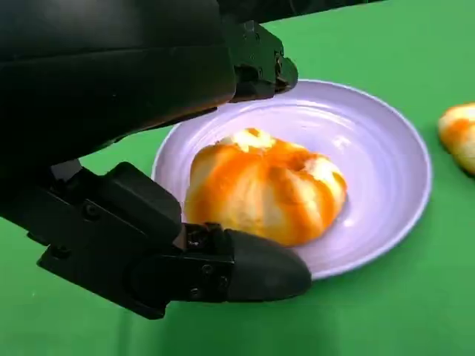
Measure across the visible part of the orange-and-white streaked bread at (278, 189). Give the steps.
True span ≈ 10.1 cm
Edge pixels: (191, 168), (343, 205)
Apparent span = √((343 - 191)² + (205 - 168)²) = 156 px
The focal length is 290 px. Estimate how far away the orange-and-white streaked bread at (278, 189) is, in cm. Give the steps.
Distance from the camera = focal length · true span / apparent span = 290 · 10.1 / 156 = 18.8 cm
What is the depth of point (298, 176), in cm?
17.7
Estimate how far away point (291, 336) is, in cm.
15.7
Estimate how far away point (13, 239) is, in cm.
22.9
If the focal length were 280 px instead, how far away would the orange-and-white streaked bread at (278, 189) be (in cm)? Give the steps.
Distance from the camera = focal length · true span / apparent span = 280 · 10.1 / 156 = 18.1 cm
